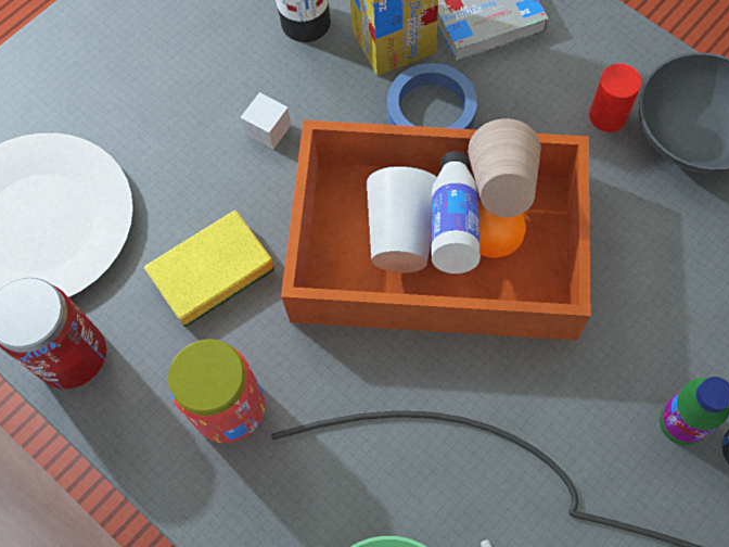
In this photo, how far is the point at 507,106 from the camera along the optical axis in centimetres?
107.1

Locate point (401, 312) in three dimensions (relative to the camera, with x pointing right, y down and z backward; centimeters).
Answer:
(3.7, 3.8, -92.3)

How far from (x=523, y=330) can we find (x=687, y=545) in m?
0.257

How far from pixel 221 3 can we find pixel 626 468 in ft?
2.343

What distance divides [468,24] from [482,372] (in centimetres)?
41.7

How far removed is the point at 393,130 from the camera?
3.207 feet

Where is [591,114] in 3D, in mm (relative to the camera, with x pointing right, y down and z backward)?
(258, -181, -1048)

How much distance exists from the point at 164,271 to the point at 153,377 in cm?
10.9

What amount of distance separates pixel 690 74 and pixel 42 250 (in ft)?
2.451

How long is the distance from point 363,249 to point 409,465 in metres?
0.237

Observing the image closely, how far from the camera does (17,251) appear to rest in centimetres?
102.0

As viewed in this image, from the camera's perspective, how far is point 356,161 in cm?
103.7

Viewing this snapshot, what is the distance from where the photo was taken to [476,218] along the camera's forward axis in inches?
35.83

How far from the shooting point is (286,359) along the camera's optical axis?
0.965 metres

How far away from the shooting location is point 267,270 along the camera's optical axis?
39.08 inches

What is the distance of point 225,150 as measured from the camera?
3.487ft

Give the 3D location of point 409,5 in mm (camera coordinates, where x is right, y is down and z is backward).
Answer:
(48, -287, -1001)

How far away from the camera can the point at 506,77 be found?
1.086 meters
